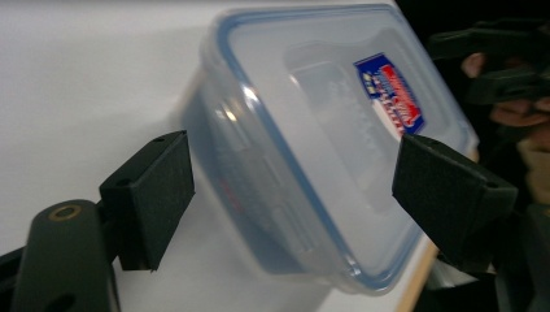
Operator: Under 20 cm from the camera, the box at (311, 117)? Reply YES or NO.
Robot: YES
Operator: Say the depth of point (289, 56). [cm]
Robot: Somewhere near 11.8 cm.
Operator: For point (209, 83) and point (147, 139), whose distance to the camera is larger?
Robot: Point (147, 139) is further.
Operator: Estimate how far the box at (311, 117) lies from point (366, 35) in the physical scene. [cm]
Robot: Estimated: 8.7 cm.
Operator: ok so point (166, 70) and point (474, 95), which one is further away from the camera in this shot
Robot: It would be point (474, 95).
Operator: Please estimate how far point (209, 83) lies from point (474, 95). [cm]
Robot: I'd say 21.3 cm.
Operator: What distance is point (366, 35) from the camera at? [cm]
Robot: Somewhere near 16.7 cm.
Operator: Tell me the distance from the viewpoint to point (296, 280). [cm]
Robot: I'd say 16.1 cm.
